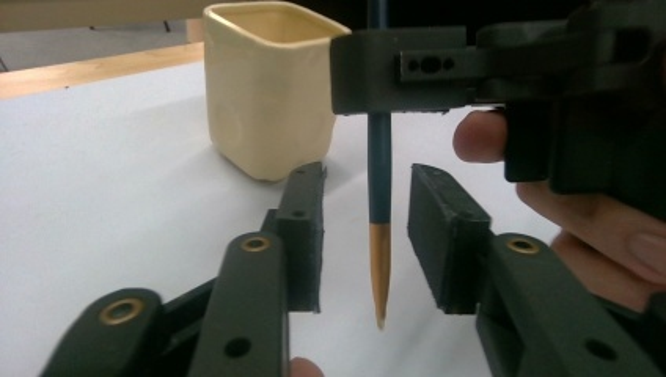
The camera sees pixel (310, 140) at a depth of 26.2 cm.
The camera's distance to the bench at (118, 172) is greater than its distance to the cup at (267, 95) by 3.8 cm.
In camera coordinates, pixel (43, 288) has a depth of 18.0 cm.
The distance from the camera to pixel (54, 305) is 17.4 cm.
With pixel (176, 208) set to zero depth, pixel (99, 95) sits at 8.8 cm.
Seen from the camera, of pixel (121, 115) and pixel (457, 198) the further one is pixel (121, 115).
